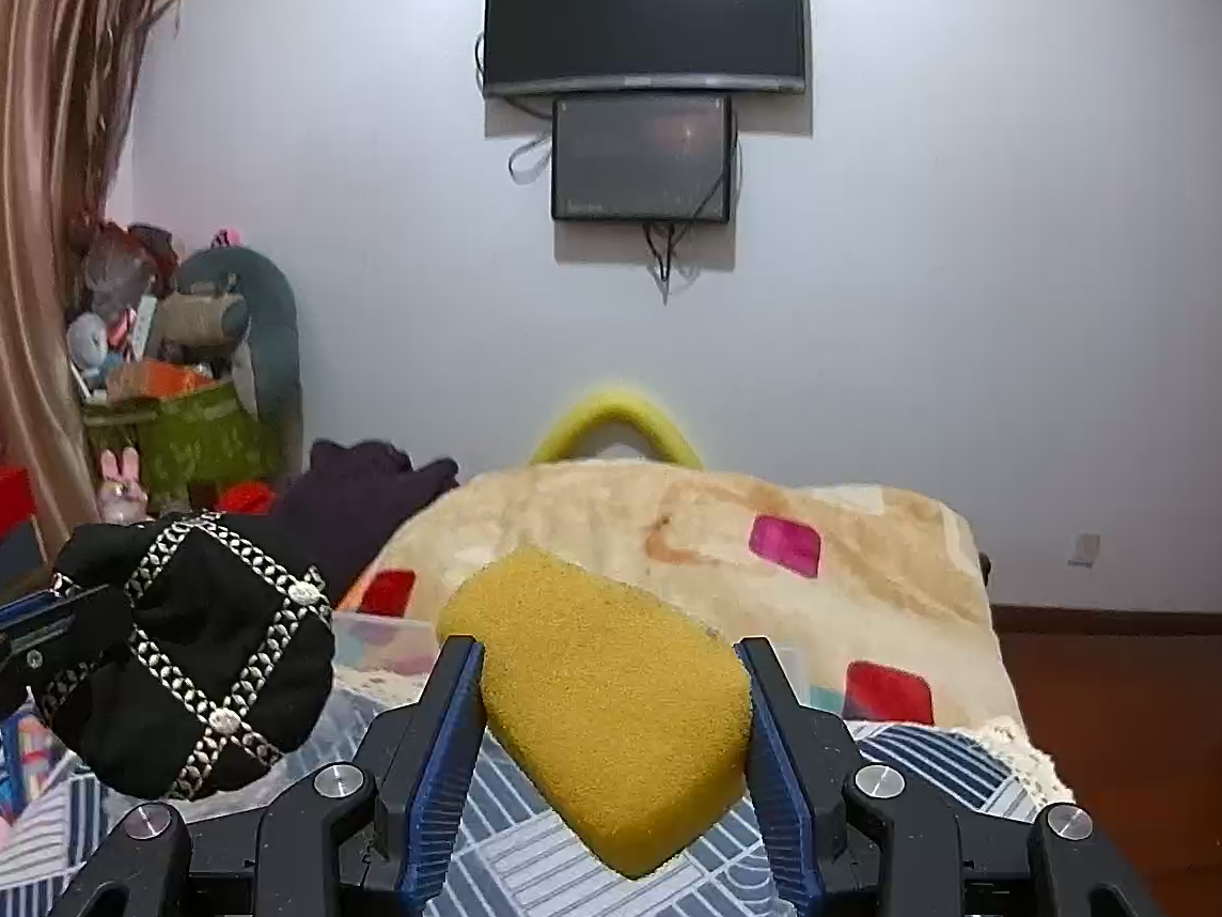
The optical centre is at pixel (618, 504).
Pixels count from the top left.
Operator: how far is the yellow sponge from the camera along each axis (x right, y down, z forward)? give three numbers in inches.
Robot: (0.1, 1.4, 4.1)
